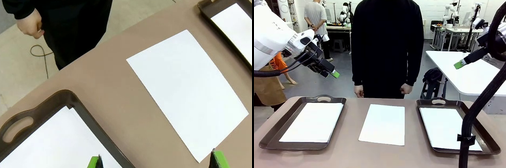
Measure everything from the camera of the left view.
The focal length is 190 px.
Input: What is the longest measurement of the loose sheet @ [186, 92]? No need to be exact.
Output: Around 0.30 m long.
